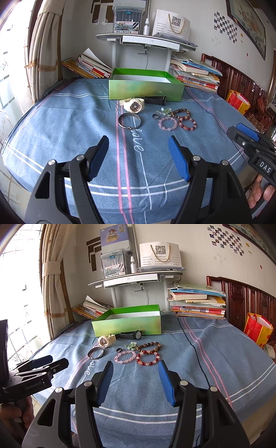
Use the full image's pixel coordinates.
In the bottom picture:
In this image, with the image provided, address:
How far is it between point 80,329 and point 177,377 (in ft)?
1.99

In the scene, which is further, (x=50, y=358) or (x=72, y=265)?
(x=72, y=265)

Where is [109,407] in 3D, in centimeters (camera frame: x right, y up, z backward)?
(-5.0, -13.2, -16.0)

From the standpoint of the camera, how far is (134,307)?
55.3cm

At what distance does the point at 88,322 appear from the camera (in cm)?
64.5

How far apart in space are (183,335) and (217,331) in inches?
6.12

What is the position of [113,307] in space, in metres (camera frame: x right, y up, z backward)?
(-0.166, 0.206, -0.744)

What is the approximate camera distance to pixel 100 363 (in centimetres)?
28.1

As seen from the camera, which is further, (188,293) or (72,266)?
(72,266)

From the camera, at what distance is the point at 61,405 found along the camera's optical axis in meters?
0.05

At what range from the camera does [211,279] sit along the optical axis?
1.744ft

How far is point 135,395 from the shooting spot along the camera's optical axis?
0.18 meters

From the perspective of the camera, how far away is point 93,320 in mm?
414

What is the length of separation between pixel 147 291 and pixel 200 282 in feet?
1.30

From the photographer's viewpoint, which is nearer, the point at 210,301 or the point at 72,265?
the point at 210,301

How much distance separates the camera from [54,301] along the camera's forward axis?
0.46 m

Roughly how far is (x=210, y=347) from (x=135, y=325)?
10.53 inches
